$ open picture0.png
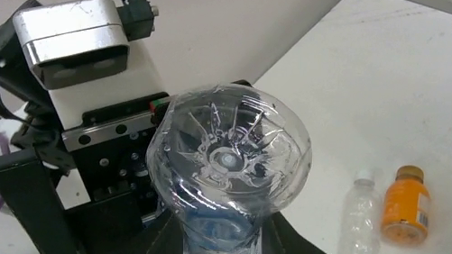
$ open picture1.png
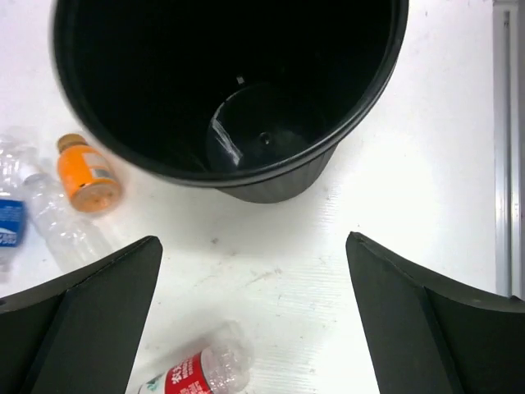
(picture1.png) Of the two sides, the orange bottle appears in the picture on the left.
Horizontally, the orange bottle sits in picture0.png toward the right.
